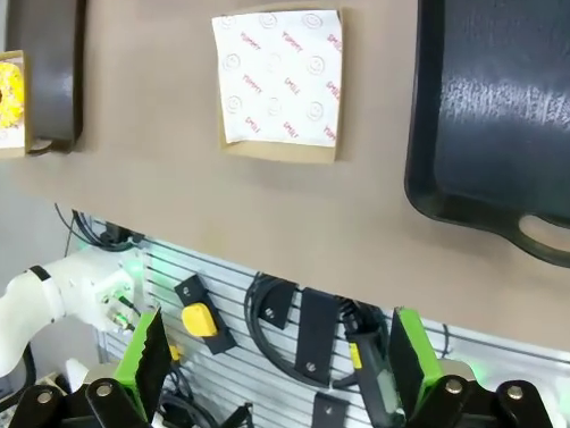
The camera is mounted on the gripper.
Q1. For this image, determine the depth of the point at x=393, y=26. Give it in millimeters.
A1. 330 mm.

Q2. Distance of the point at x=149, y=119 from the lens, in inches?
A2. 19.6 in.

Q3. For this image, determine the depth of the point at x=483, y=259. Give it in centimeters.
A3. 34.3 cm.

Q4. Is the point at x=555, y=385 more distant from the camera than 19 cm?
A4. Yes.

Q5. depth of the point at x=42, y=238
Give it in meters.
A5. 2.387 m.

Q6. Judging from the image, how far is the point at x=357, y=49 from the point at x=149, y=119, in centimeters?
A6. 28.1 cm.

